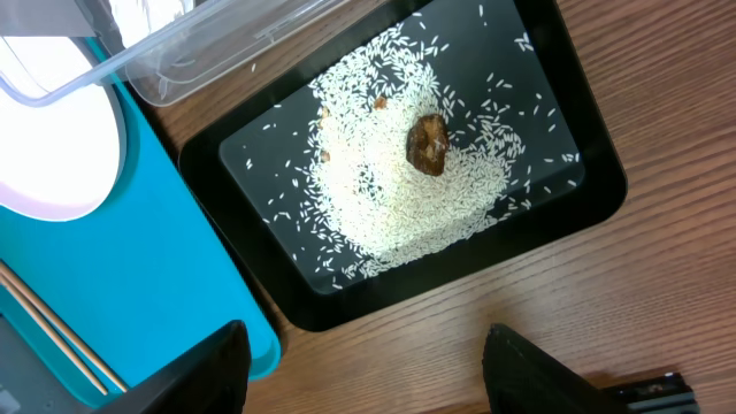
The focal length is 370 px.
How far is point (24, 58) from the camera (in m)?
0.214
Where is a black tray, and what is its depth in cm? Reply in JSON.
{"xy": [317, 306], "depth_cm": 34.1}
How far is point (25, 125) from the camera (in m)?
0.327
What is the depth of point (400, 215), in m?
0.305
